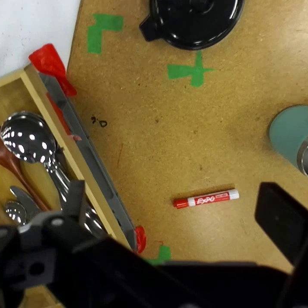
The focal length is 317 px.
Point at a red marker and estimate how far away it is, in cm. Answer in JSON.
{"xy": [206, 199], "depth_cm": 59.4}
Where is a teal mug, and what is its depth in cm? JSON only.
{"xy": [298, 131], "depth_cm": 47.2}
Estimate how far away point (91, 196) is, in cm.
42.8
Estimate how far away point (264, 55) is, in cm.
49.6
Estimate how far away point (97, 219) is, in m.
0.472
